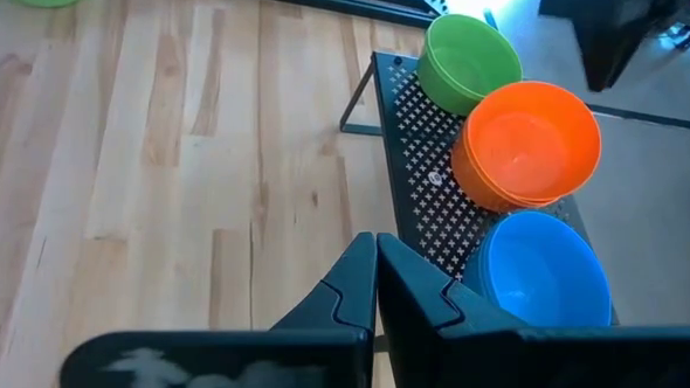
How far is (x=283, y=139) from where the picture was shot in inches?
21.08

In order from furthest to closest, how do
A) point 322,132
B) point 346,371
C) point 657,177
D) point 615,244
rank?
point 657,177, point 615,244, point 322,132, point 346,371

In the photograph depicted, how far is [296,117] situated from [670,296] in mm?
2299

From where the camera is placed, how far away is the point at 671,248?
2.085 meters

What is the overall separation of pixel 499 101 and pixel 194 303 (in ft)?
1.267

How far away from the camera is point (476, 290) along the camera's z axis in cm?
31.3

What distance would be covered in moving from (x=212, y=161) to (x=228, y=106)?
90mm

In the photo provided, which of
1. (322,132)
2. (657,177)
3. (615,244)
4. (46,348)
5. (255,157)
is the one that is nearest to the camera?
(46,348)

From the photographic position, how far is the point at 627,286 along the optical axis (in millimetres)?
1856

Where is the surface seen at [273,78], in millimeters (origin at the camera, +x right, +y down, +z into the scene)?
(-109, -174, 574)

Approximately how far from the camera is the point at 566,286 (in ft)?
1.159

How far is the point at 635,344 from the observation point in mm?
35

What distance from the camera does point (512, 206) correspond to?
36.0 cm

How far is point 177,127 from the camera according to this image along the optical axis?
49.3 cm

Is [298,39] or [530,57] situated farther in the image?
[530,57]

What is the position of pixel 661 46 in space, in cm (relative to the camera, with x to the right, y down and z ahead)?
(261.0, -122.0, 307.7)

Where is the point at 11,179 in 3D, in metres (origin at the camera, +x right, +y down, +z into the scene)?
(-0.361, -0.016, 0.408)

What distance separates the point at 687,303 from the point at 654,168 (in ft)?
2.822

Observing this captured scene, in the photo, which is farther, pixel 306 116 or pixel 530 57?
pixel 530 57

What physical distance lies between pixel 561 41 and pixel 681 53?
4.474 feet

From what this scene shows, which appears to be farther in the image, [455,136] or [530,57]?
[530,57]

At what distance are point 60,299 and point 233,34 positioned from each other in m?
0.424

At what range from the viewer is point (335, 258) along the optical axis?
48.6 cm
